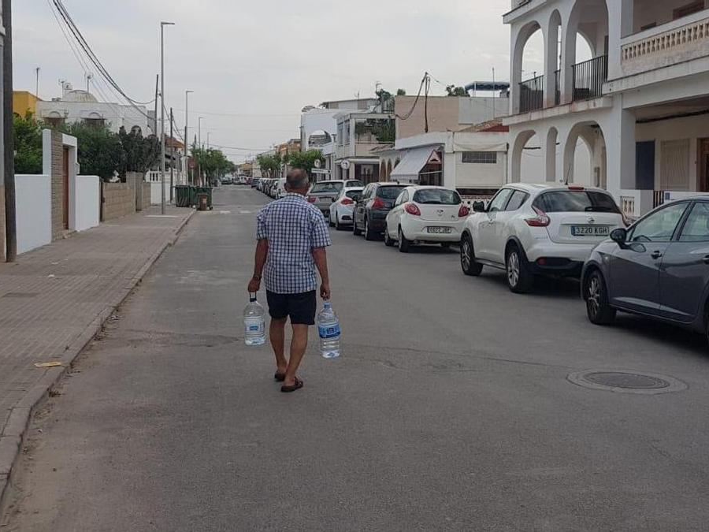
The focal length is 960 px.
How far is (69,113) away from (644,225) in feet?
225

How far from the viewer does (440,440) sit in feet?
21.2

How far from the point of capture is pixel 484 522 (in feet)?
16.2

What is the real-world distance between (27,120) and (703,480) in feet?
134

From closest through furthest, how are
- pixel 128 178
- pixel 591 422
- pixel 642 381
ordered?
pixel 591 422 < pixel 642 381 < pixel 128 178

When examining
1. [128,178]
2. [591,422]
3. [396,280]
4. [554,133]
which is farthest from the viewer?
[128,178]

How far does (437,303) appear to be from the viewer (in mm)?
13516

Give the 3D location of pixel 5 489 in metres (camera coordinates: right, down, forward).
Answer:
(-1.93, 1.23, 5.39)

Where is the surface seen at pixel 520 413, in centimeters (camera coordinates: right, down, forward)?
(124, 110, 715)

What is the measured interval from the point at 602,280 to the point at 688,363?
236cm

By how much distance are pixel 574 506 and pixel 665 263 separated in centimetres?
527

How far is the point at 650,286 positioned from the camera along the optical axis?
33.3 feet

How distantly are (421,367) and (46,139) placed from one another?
17.6 m

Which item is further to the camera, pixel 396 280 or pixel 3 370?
pixel 396 280

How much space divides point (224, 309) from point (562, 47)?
14963 millimetres

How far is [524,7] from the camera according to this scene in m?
26.9

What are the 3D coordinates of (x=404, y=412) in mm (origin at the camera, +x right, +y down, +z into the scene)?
(376, 1099, 7224)

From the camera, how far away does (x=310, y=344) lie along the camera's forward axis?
10.3 meters

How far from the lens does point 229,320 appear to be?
12.1 meters

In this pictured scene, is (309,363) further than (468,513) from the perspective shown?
Yes

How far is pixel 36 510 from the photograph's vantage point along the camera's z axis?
5283 mm

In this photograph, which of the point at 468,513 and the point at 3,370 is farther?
the point at 3,370

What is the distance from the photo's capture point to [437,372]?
28.6 feet
